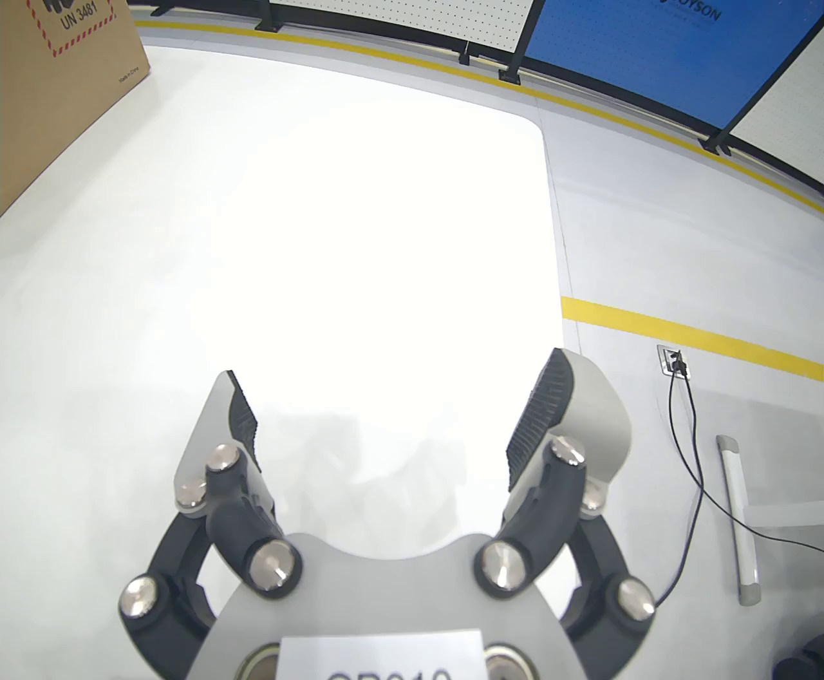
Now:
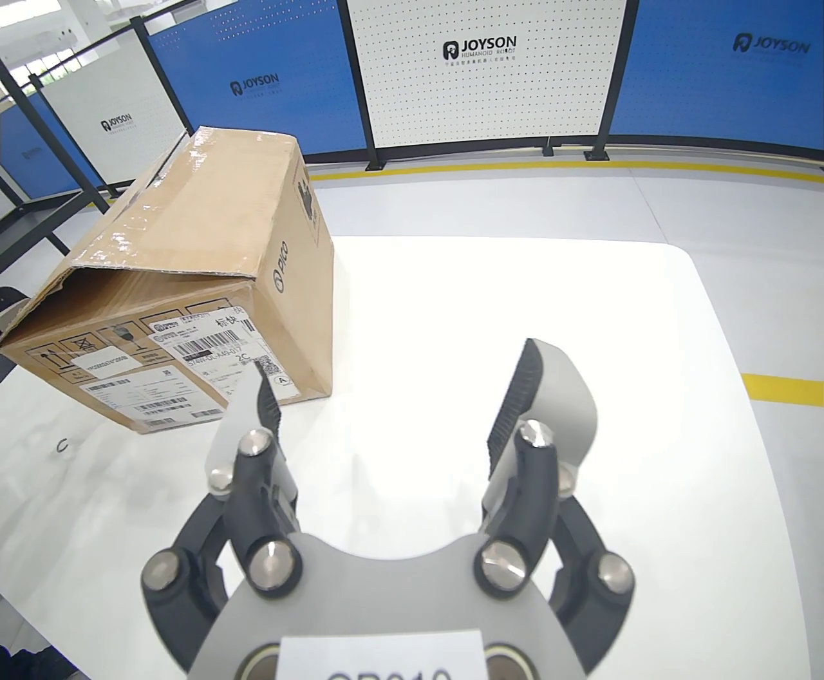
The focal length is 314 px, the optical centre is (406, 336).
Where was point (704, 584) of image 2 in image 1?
[460, 410]
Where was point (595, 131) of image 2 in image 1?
[512, 48]
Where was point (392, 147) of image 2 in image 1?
[290, 6]
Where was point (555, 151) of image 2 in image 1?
[471, 60]
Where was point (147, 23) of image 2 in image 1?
out of view
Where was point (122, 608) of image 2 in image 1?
out of view
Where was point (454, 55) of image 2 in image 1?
out of view
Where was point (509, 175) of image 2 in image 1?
[420, 74]
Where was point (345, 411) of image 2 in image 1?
[88, 235]
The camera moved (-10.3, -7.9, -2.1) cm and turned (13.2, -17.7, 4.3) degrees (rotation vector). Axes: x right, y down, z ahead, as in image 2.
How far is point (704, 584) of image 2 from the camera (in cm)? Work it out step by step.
Match in image 1: (460, 410)
Lens distortion: too large to triangulate
Estimated depth: about 19.2 cm
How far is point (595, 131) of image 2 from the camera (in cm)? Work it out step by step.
Match in image 1: (512, 48)
Lens distortion: too large to triangulate
Estimated depth: about 183.2 cm
